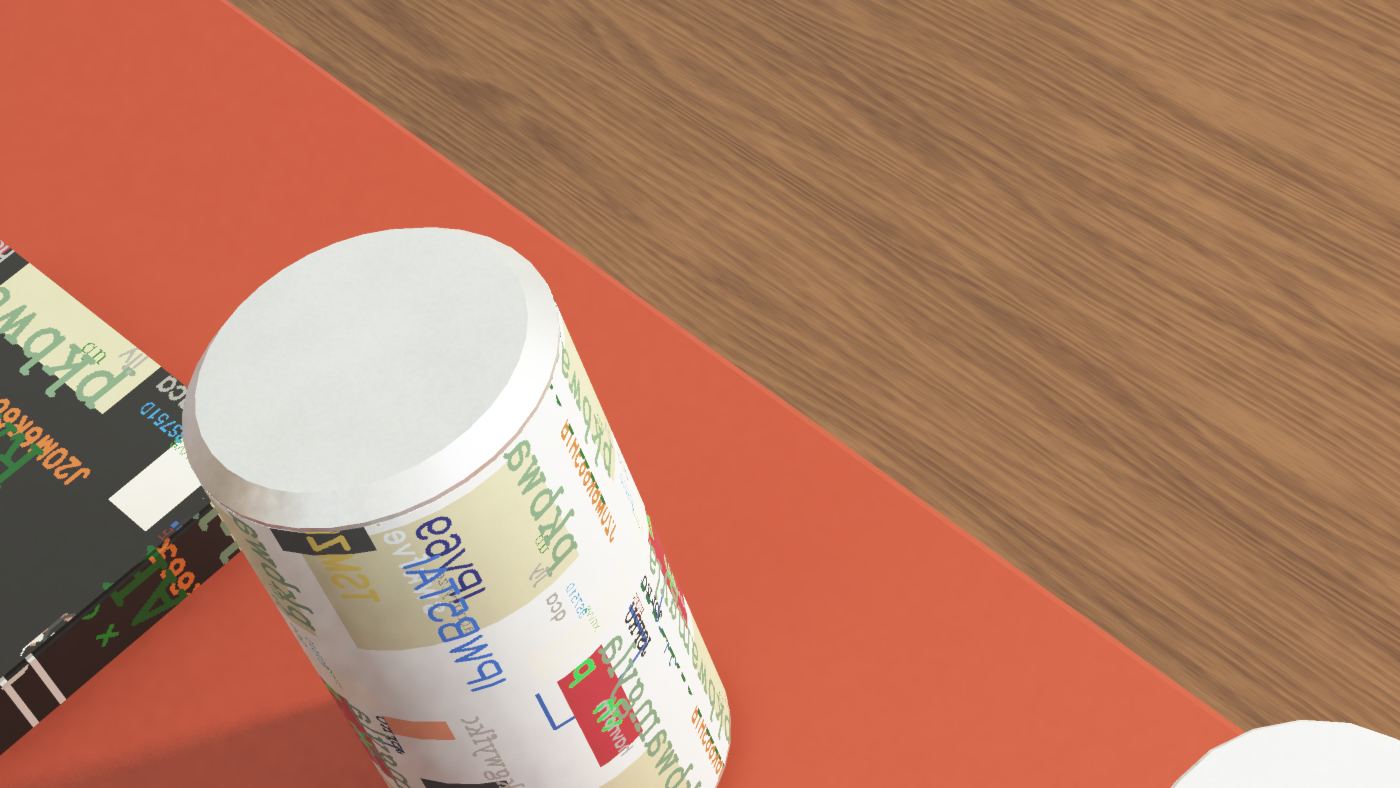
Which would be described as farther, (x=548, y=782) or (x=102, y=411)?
(x=102, y=411)

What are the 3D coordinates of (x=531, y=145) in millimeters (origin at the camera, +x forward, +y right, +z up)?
(1615, -100, 148)

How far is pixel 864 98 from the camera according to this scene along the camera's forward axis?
156.6 cm

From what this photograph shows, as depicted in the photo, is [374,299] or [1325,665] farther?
[1325,665]

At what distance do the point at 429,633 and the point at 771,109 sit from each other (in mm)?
1154

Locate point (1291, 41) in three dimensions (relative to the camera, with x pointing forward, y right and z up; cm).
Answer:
(150.5, 32.9, 19.6)

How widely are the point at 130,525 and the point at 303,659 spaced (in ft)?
0.167

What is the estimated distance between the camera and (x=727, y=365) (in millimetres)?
595

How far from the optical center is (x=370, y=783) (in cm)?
54.4

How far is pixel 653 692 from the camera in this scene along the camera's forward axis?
1.597 ft

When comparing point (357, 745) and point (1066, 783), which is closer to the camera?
point (1066, 783)

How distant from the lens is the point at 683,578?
0.558m

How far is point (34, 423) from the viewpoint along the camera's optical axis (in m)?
0.616

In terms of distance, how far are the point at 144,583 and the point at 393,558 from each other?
163 mm

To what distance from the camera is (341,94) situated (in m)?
0.693

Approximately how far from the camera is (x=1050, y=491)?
1339mm

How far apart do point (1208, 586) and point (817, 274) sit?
1.021 ft
